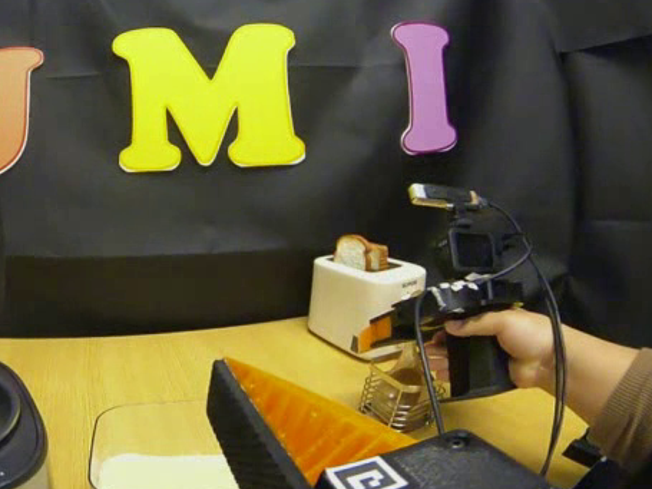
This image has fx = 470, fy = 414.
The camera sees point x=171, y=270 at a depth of 0.80 meters.
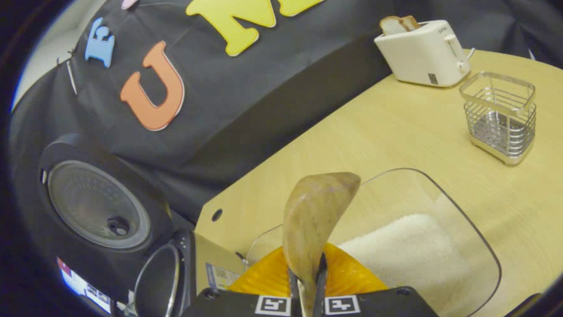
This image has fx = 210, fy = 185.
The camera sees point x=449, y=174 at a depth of 0.23 meters.
